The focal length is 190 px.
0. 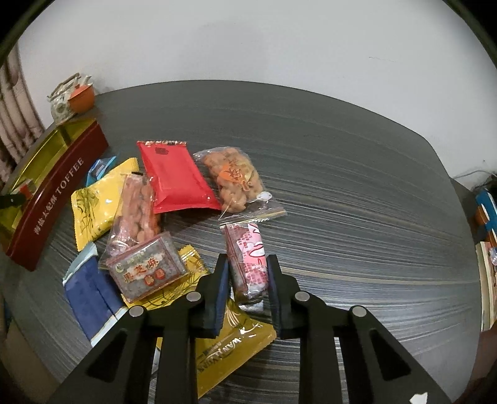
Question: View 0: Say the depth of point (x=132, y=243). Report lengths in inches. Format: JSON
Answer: {"estimate_in": 5.0}

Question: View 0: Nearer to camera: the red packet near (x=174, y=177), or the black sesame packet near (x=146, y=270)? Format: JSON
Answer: {"estimate": "black sesame packet"}

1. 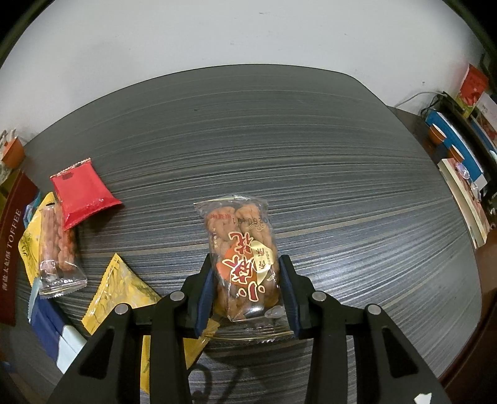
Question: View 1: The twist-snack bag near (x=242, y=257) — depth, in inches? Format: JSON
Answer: {"estimate_in": 4.1}

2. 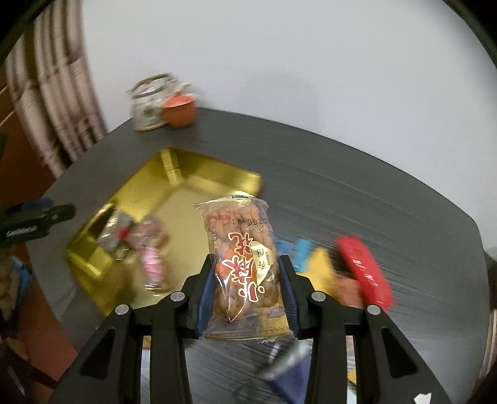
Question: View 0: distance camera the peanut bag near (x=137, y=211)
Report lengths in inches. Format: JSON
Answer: {"estimate_in": 5.7}

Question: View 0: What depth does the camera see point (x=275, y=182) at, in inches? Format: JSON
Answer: {"estimate_in": 7.8}

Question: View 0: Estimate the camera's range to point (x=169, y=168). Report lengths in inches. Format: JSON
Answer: {"estimate_in": 6.6}

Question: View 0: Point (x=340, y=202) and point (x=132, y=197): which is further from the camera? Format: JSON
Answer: {"estimate": "point (x=340, y=202)"}

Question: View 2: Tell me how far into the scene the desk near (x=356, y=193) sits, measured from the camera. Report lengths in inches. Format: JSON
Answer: {"estimate_in": 11.9}

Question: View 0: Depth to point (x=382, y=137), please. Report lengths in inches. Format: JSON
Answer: {"estimate_in": 11.1}

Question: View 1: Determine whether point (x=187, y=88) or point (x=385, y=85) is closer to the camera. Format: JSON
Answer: {"estimate": "point (x=187, y=88)"}

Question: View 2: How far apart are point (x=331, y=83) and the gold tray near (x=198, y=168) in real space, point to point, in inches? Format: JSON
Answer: {"estimate_in": 12.9}

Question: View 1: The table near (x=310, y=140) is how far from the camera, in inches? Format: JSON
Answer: {"estimate_in": 7.9}

